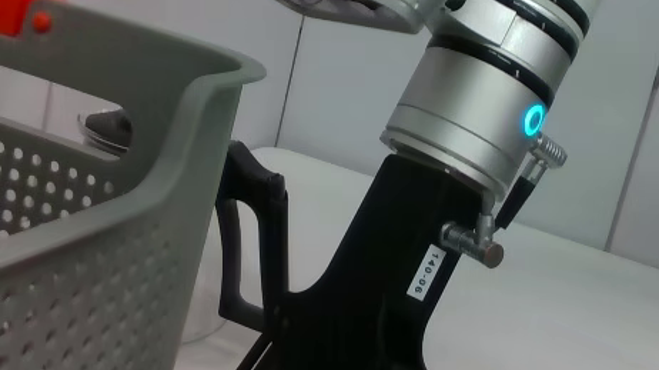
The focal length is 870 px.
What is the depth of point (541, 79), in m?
0.359
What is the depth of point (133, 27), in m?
0.383
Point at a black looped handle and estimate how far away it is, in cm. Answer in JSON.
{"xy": [248, 182], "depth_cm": 48.8}
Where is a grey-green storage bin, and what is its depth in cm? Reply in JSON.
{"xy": [103, 235], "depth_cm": 26.7}
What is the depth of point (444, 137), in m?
0.345
